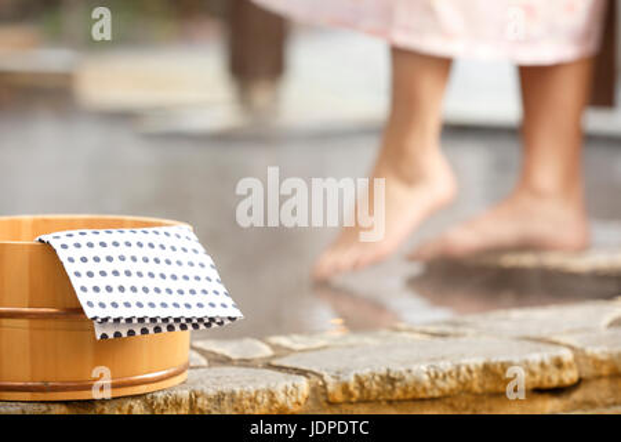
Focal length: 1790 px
Comparing how far the surface at x=6, y=265 and the surface at x=519, y=322 are from the camera, the nearer is the surface at x=6, y=265.
From the surface at x=519, y=322 to the stone paving slab at x=432, y=369 it is 0.21 m.
The z-distance from the camera to the polka dot towel at x=144, y=281 is 1.73 m.
The range from the camera to the stone paving slab at x=432, y=369 is 1.85 m.
Comparing the surface at x=316, y=351 and the surface at x=416, y=154, the more distant object is the surface at x=416, y=154.
A straight line from the polka dot towel at x=144, y=281 to the surface at x=6, y=265 would be 0.13 m long.
distance from the surface at x=416, y=154 to the surface at x=316, y=351 is roughly 0.55 m
